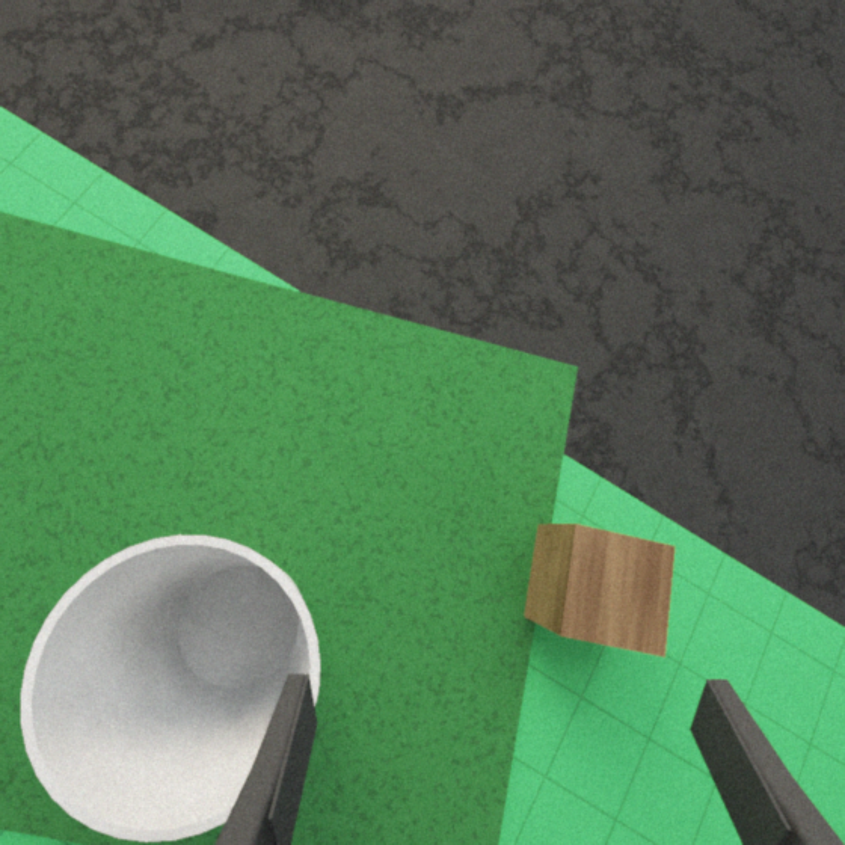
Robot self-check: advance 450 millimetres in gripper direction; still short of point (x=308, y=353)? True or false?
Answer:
false
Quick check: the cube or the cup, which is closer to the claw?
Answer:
cube
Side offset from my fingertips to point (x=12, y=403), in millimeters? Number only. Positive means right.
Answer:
-234
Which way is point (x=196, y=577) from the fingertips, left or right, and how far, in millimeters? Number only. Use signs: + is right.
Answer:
-129
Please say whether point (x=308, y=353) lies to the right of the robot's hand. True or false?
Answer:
false
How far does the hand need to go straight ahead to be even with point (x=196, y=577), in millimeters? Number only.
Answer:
91
